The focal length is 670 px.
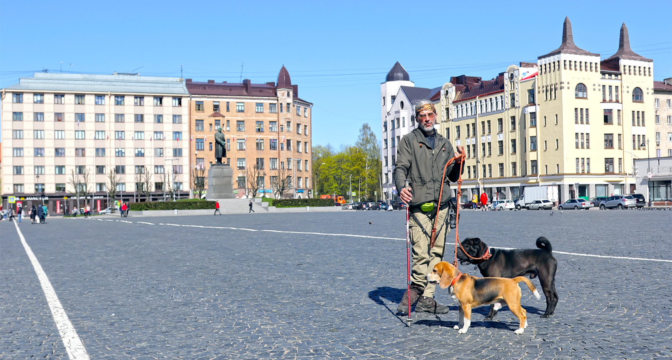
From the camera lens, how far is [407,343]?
5.32 m

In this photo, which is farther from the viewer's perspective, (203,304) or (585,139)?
(585,139)

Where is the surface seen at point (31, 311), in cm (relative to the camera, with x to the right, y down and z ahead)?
(-329, 143, 721)

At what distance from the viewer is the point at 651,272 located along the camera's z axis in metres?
9.36

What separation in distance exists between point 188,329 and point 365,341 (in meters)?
1.71

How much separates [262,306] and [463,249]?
236 cm

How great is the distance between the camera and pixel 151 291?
8.63 m

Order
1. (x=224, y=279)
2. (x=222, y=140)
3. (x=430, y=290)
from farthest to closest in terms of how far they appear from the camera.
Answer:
(x=222, y=140)
(x=224, y=279)
(x=430, y=290)

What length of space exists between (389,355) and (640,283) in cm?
475

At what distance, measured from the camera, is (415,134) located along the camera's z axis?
656 centimetres

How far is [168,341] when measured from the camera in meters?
5.57

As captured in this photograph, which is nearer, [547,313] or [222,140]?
[547,313]

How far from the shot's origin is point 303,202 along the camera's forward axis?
68.8 m

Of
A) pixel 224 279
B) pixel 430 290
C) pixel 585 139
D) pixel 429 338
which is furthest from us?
pixel 585 139

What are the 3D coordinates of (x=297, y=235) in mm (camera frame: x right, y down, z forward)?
(-1174, 1697, 20297)

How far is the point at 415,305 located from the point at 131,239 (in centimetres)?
1573

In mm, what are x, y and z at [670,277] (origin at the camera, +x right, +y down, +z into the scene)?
(4371, 1279, 8727)

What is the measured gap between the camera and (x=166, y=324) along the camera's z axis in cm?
632

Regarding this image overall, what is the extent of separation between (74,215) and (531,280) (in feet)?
240

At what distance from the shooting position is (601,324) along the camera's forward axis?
19.2 feet

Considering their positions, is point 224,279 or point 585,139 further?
point 585,139

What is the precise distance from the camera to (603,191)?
75.4 meters

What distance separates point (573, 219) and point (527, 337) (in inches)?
1093
